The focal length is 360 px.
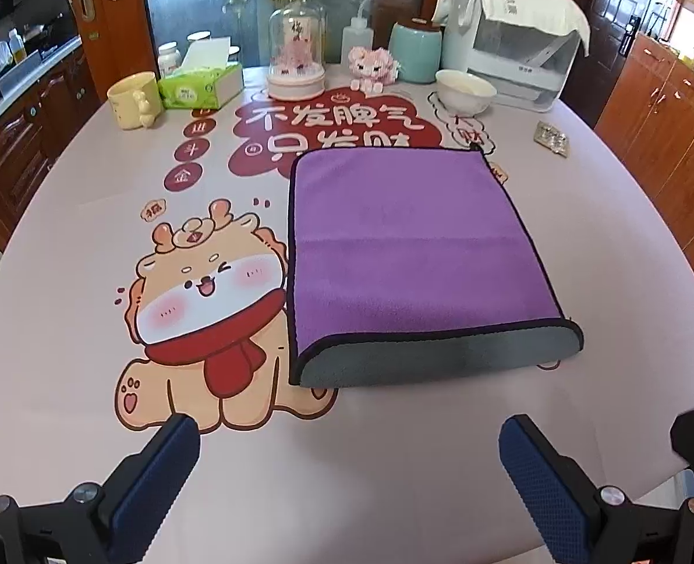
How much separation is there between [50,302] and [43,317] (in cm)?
2.1

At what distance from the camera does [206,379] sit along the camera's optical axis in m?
0.290

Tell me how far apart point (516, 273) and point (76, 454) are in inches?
19.51

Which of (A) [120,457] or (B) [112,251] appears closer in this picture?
(A) [120,457]

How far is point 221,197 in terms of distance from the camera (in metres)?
0.423

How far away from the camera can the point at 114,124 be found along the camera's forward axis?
55.1 cm

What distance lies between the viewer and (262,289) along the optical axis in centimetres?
34.7

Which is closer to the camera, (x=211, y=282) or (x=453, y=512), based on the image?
(x=453, y=512)

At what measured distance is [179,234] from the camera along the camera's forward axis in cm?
38.4

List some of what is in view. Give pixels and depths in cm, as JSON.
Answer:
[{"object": "folded towel", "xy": [418, 259], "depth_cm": 37.5}]

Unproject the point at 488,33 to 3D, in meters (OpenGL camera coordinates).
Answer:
(0.263, 0.476, -0.517)

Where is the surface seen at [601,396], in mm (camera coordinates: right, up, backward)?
(275, -116, -299)

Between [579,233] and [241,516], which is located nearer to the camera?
[241,516]

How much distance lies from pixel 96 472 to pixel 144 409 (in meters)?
0.080

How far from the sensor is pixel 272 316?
13.01 inches

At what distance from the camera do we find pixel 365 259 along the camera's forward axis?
37.0 centimetres

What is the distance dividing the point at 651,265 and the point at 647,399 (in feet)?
0.822

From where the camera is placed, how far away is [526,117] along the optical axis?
2.095 feet
